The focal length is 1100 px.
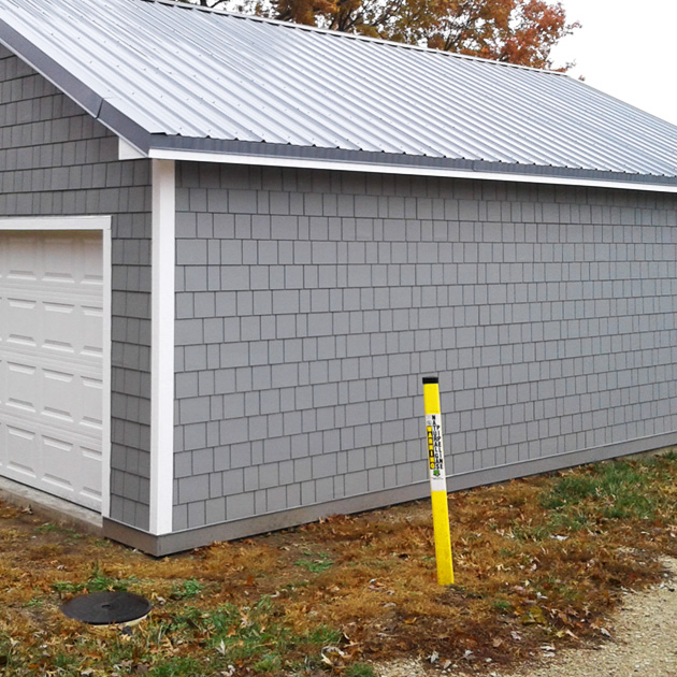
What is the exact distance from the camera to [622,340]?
444 inches

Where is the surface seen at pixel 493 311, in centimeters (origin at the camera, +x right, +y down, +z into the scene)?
(140, -25, 995)

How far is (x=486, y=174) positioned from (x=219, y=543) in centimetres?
383

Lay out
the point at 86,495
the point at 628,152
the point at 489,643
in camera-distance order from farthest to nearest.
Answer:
1. the point at 628,152
2. the point at 86,495
3. the point at 489,643

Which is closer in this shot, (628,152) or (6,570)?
(6,570)

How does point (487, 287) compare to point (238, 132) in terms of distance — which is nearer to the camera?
point (238, 132)

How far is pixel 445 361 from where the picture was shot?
954 centimetres

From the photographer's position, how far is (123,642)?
5830 mm

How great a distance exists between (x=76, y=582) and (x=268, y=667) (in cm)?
183

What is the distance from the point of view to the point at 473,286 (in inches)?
384

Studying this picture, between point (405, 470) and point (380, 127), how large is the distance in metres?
2.87

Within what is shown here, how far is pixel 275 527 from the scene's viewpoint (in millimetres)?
8267

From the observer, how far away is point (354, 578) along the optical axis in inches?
280

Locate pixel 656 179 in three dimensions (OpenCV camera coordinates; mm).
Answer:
(3192, -1596, 11074)

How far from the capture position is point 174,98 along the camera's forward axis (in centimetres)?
784

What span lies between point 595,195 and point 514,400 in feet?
7.43

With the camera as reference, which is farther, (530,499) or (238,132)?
(530,499)

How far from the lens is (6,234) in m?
9.44

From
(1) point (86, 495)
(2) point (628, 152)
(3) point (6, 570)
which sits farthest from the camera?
(2) point (628, 152)

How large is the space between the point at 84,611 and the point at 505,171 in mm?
5256

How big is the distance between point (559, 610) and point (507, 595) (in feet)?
1.24

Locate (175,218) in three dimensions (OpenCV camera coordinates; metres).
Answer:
(-1.11, -0.82, 7.45)

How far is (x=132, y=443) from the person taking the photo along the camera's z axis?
7741 mm
